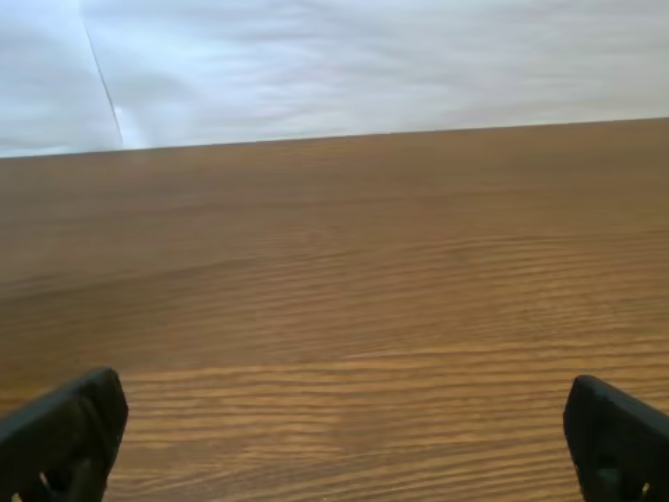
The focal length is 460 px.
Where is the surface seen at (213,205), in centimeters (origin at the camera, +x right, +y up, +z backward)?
(-12.9, 4.8, -49.2)

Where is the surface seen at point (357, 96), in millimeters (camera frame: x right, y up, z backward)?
(30, 202, -601)

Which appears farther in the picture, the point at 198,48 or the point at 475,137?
the point at 475,137

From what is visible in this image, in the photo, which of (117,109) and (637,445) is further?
(117,109)

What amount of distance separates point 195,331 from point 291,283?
8.6cm

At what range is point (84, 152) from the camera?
24.11 inches

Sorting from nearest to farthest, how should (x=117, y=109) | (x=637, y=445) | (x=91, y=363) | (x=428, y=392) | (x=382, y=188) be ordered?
(x=637, y=445) → (x=428, y=392) → (x=91, y=363) → (x=382, y=188) → (x=117, y=109)

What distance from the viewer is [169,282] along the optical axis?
39.1cm

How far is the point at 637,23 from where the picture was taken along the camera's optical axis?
56.8 cm

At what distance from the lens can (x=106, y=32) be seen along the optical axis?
20.95 inches

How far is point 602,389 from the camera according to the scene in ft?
0.291

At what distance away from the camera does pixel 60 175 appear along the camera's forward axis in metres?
0.562

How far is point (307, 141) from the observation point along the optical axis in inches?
24.27

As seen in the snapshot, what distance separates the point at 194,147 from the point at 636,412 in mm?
610

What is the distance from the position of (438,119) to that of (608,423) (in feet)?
1.944

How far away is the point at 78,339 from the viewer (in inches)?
13.42

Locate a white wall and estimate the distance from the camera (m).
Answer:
(388, 63), 0.578 m

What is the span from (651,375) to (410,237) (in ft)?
0.710
